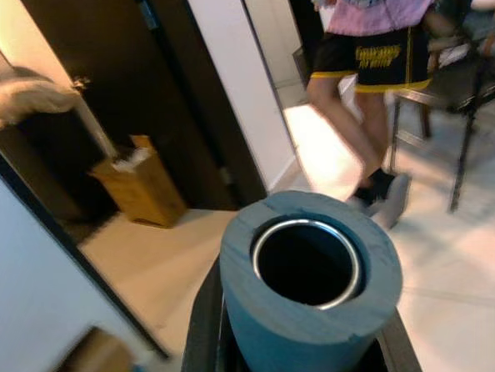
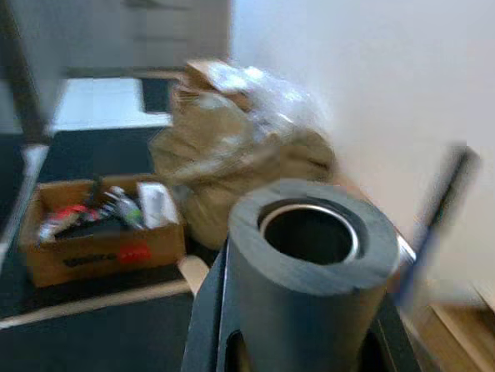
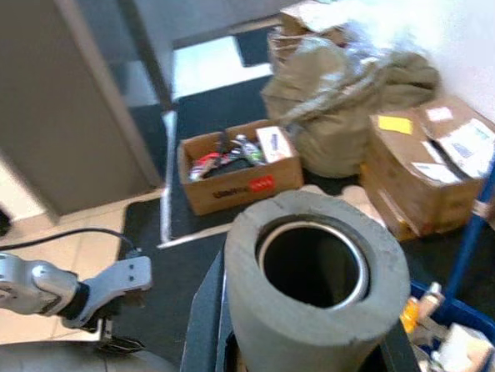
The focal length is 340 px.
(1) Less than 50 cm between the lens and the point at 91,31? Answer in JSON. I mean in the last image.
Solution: {"result": false}
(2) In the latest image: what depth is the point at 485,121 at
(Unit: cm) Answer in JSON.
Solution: {"result_cm": 99.4}
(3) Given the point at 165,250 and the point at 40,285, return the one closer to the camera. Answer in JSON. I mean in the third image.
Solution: {"result": "point at 40,285"}
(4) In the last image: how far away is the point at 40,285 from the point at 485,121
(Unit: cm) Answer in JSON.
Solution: {"result_cm": 118.0}
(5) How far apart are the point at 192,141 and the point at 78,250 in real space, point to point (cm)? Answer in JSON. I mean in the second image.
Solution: {"result_cm": 48.5}
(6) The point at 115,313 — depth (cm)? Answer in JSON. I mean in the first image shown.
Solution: {"result_cm": 100.6}
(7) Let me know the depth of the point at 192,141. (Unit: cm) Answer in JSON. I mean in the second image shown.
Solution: {"result_cm": 111.7}
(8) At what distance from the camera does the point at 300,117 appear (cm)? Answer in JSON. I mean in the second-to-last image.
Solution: {"result_cm": 118.3}
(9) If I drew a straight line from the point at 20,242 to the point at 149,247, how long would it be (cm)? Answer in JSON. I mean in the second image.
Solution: {"result_cm": 35.8}
